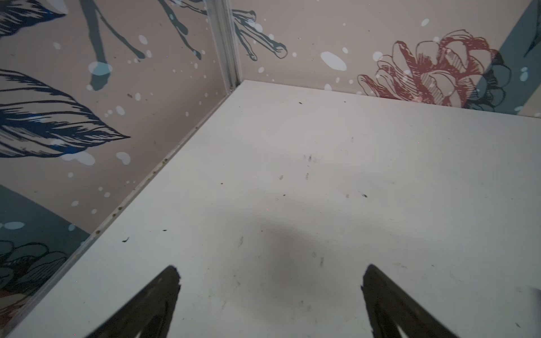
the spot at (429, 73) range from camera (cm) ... 39.0
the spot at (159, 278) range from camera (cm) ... 7.8
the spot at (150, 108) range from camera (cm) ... 36.1
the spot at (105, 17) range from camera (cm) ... 27.1
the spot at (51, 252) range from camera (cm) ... 27.0
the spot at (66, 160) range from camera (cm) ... 26.5
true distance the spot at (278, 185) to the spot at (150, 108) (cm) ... 28.2
